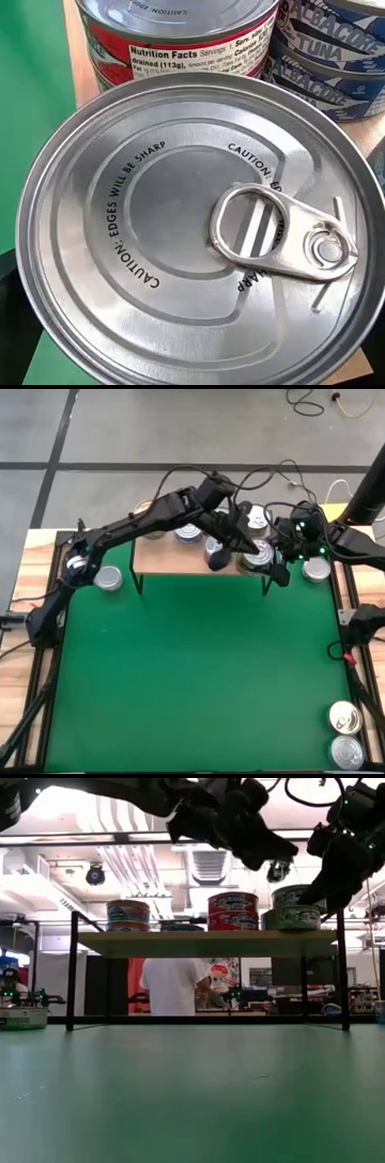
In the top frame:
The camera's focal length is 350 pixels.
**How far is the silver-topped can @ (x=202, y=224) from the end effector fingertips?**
Roughly 2.2 centimetres.

